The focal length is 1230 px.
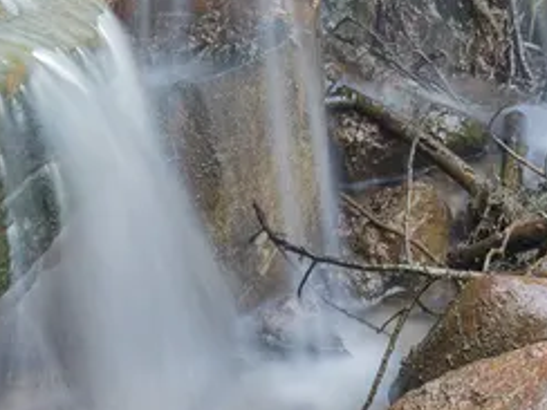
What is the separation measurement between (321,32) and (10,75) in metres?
3.47

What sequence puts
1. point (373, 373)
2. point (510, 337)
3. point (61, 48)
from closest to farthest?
point (61, 48) → point (510, 337) → point (373, 373)

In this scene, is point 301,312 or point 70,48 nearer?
point 70,48

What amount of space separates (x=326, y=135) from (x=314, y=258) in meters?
1.27

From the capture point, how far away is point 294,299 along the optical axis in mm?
5340

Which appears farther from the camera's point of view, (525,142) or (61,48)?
(525,142)

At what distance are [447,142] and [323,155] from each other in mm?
741

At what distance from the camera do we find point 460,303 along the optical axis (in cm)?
401

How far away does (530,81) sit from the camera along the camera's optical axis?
22.4 ft

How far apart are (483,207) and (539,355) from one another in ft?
7.17

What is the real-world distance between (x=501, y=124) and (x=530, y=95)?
1.94ft

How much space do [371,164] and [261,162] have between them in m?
0.92

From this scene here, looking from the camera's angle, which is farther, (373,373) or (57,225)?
(373,373)

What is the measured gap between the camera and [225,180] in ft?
16.2

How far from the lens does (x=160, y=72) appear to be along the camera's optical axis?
16.0ft

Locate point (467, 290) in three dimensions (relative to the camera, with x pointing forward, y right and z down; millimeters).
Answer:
(4040, 632, 279)

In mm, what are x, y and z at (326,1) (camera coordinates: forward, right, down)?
(6541, 277, -1078)

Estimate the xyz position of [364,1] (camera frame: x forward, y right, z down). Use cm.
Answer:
(669, 49, -110)

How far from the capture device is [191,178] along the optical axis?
4.80 meters

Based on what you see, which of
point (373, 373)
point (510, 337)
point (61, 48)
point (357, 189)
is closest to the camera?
point (61, 48)

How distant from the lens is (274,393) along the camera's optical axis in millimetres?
4835

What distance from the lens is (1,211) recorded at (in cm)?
275

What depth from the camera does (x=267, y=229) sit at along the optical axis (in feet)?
15.6
